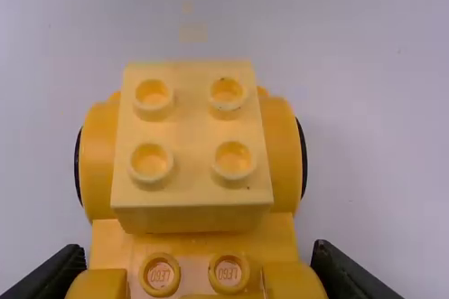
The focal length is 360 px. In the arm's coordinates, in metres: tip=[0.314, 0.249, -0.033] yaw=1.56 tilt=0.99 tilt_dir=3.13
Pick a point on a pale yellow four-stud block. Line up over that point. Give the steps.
Pale yellow four-stud block: at (191, 143)
Going straight down, the gripper lands at: (197, 263)
Offset right in the picture ≈ -0.001 m
Offset up in the picture ≈ 0.019 m
Picture right, in the arm's axes = (cos(yaw), sin(yaw)) = (cos(1.56), sin(1.56)) = (0.011, 1.000)
Picture up, in the arm's axes = (-sin(yaw), cos(yaw)) = (-1.000, 0.011)
Move = offset right * picture right + offset up * picture up = -0.001 * (0.011, 1.000) + 0.019 * (-1.000, 0.011) = (-0.019, -0.001) m
Target = tip + move = (0.314, 0.249) + (-0.019, -0.001) = (0.295, 0.248) m
Length of the move = sqrt((-0.019)^2 + (-0.001)^2) = 0.019 m
Lined up before moving (within 0.02 m)? 0.019 < 0.02, so yes
